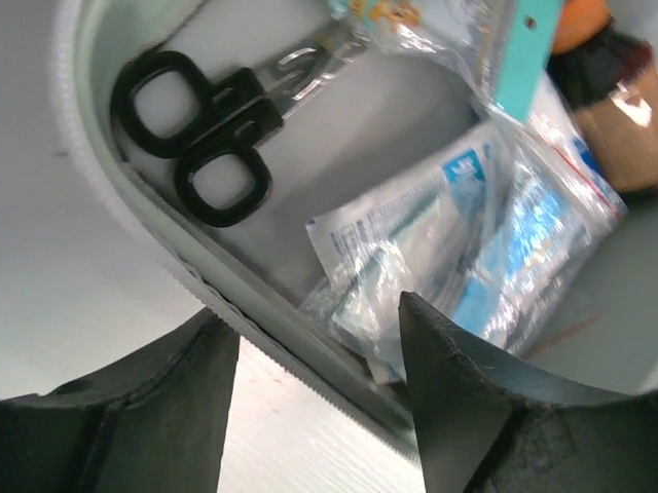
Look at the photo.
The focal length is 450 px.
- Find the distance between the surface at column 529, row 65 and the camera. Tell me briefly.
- 17.2 cm from the camera.
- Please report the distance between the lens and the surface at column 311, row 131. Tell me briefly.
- It's about 18.4 cm away.
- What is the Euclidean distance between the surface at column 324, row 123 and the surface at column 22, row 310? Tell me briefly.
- Looks like 13.3 cm.
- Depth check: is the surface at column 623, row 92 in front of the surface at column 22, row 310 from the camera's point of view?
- No
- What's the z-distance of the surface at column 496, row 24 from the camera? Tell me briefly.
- 16.9 cm or so.
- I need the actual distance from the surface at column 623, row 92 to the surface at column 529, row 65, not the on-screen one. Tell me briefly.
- My estimate is 5.0 cm.
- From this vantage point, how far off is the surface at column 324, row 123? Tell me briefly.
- The surface at column 324, row 123 sits about 18.5 cm away.
